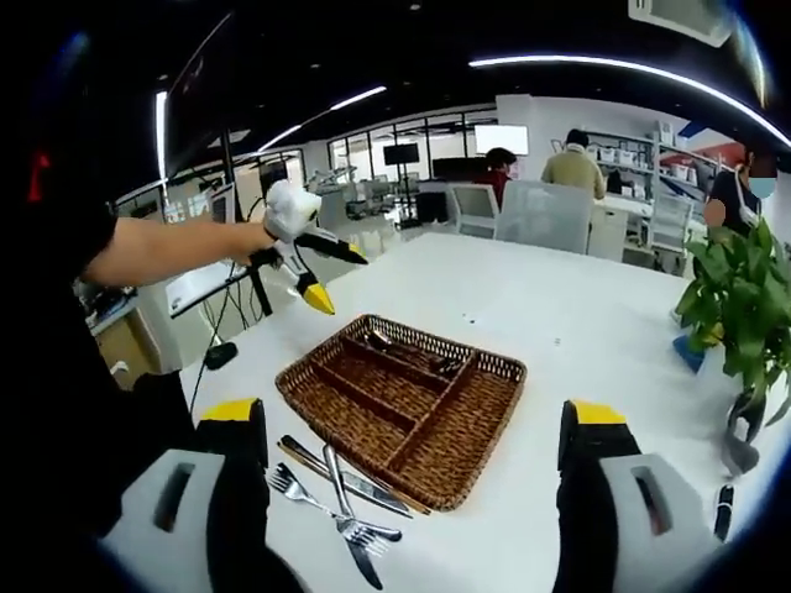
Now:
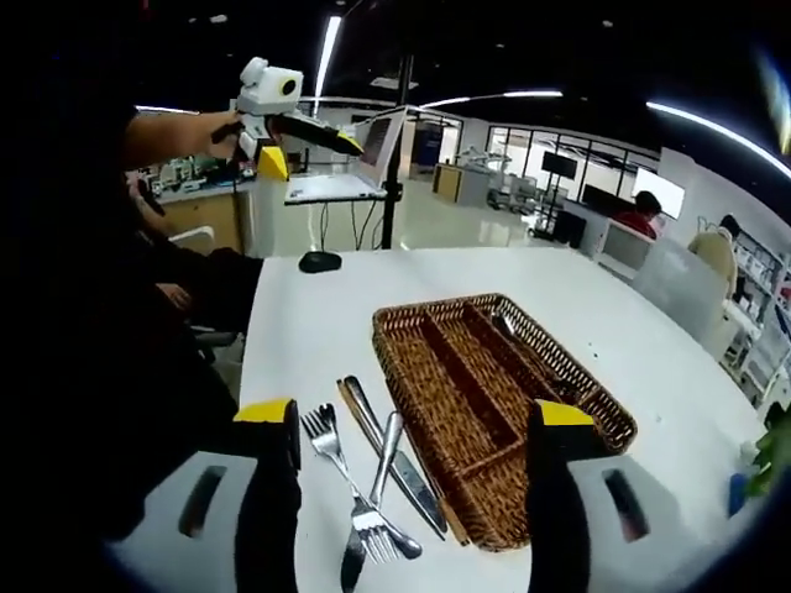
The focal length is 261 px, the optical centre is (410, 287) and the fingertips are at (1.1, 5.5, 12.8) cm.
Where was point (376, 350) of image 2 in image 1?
[291, 407]
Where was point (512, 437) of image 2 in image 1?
[412, 424]
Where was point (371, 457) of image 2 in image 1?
[327, 485]
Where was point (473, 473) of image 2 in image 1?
[400, 462]
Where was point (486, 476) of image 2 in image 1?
[414, 459]
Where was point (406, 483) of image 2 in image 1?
[361, 491]
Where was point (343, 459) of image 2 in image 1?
[310, 495]
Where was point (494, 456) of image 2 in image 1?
[404, 443]
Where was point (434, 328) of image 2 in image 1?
[323, 369]
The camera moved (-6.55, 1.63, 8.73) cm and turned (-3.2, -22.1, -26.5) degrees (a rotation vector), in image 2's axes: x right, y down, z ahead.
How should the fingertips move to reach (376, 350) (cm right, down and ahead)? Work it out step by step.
In image 1: (291, 407)
Lens distortion: too large to triangulate
Estimated depth ≈ 37.1 cm
Right of the camera ≈ -5.0 cm
Down from the camera ≈ 9.2 cm
From the fingertips = (right, down, depth) − fingertips = (-5.0, 9.2, 37.1) − (1.1, 5.5, 12.8) = (-6.1, 3.7, 24.3) cm
Between the fingers? no
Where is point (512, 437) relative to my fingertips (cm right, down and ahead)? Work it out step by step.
In image 1: (412, 424)
Lens distortion: too large to triangulate
Estimated depth ≈ 23.2 cm
Right of the camera ≈ 10.9 cm
Down from the camera ≈ 16.3 cm
From the fingertips = (right, down, depth) − fingertips = (10.9, 16.3, 23.2) − (1.1, 5.5, 12.8) = (9.8, 10.8, 10.4) cm
Between the fingers? no
